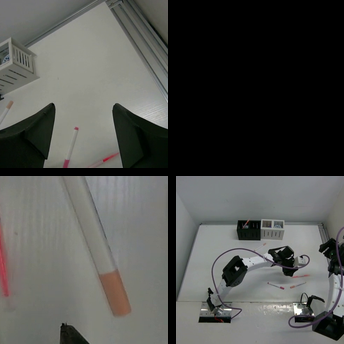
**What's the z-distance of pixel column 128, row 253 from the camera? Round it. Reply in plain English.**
Seen from the camera, pixel column 128, row 253 lies at a depth of 9 in.

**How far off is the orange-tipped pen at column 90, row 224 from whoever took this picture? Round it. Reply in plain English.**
The camera depth at the orange-tipped pen at column 90, row 224 is 9 in.

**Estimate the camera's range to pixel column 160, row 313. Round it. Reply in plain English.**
Seen from the camera, pixel column 160, row 313 lies at a depth of 9 in.

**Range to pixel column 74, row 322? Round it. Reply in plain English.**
In camera coordinates, pixel column 74, row 322 has a depth of 9 in.

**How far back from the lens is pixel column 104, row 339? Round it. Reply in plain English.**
In this image, the depth of pixel column 104, row 339 is roughly 9 in.

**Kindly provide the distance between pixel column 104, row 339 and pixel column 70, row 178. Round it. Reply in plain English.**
From pixel column 104, row 339 to pixel column 70, row 178 it is 4 in.

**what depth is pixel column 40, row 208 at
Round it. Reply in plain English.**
The image puts pixel column 40, row 208 at a depth of 9 in.

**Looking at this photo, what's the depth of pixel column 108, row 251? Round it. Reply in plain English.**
Pixel column 108, row 251 is at a depth of 9 in.

